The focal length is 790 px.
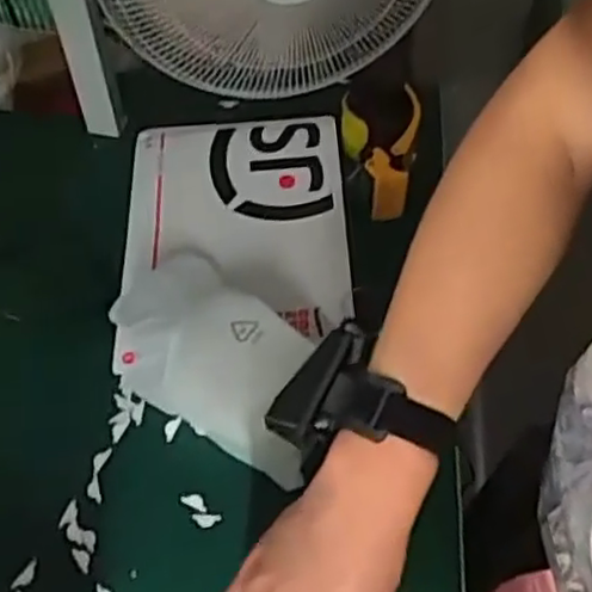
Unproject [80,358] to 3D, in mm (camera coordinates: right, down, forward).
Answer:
(-208, 59, 800)

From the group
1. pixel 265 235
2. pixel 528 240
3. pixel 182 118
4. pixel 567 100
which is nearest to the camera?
pixel 567 100

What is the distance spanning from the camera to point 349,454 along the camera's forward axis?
17.72 inches

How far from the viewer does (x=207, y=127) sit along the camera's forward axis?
97.3cm

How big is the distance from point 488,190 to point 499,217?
17 mm

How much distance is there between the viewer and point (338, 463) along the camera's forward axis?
17.78 inches

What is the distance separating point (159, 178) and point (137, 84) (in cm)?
15.7

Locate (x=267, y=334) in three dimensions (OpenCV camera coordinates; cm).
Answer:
(-2.5, 3.5, 74.2)

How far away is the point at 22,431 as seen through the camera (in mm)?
770

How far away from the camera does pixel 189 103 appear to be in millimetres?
1000

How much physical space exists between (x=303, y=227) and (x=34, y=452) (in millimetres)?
355

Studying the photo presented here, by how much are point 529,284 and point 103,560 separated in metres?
0.46

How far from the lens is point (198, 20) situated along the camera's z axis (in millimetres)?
824

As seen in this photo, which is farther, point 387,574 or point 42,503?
point 42,503

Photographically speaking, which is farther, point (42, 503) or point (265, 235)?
point (265, 235)

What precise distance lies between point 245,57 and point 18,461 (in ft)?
1.57

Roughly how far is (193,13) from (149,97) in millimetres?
211

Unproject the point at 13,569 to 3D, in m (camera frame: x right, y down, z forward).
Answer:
(-0.235, 0.228, 0.712)

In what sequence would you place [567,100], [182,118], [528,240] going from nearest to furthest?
1. [567,100]
2. [528,240]
3. [182,118]

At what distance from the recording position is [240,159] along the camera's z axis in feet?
3.09

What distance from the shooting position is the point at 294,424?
472 millimetres

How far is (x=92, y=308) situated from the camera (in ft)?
2.68
